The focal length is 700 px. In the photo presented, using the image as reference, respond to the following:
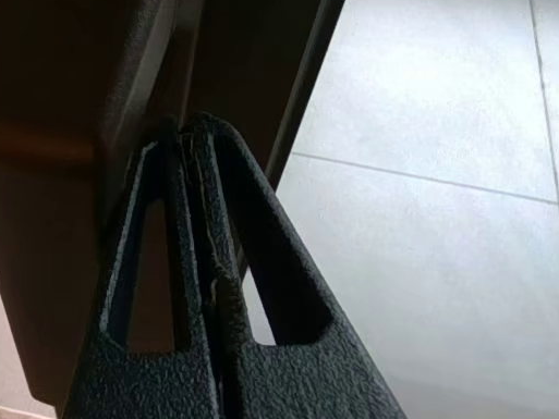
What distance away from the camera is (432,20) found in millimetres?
1805

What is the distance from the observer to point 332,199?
1498mm

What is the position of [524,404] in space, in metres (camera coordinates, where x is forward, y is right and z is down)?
(1.376, 0.416, 0.339)

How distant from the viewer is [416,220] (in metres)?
1.523

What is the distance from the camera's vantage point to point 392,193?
154.3 centimetres

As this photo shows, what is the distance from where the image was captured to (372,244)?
147.2 centimetres

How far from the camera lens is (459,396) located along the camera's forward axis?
1.360 meters

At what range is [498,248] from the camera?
153.4cm

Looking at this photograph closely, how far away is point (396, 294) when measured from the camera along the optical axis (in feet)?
4.694

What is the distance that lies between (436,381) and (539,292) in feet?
0.973

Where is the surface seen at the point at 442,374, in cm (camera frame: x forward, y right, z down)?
(137.4, 28.1, 29.4)

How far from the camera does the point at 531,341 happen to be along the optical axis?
144.6 centimetres

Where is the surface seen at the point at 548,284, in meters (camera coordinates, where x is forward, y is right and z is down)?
(1.512, 0.506, 0.141)
